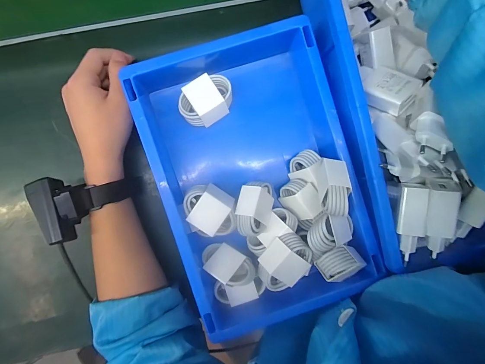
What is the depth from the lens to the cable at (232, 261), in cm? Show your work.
Opposite edges: (204, 250), (250, 280)
Actual span across the view: about 6.5 cm
Apparent span = sqrt((250 - 204)^2 + (280 - 250)^2) = 55 px
Focal length: about 270 px
Distance = focal length * actual span / apparent span = 270 * 6.5 / 55 = 31.9 cm
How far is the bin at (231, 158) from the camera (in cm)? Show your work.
Opposite edges: (206, 42), (297, 316)
Actual span across the view: about 33.1 cm
Apparent span = sqrt((297 - 206)^2 + (316 - 42)^2) = 289 px
Distance = focal length * actual span / apparent span = 270 * 33.1 / 289 = 30.9 cm
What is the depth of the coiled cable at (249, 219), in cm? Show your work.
Opposite edges: (262, 182), (247, 236)
Actual span across the view: about 6.7 cm
Apparent span = sqrt((262 - 247)^2 + (236 - 182)^2) = 56 px
Distance = focal length * actual span / apparent span = 270 * 6.7 / 56 = 32.3 cm
